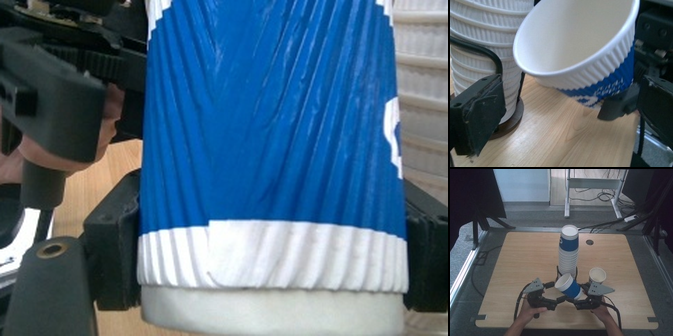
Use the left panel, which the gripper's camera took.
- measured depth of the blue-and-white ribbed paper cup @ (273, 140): 5.6 cm
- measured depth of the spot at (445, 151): 11.1 cm
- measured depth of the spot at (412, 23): 11.0 cm
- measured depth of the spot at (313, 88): 5.7 cm
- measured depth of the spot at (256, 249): 5.4 cm
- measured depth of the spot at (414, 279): 7.0 cm
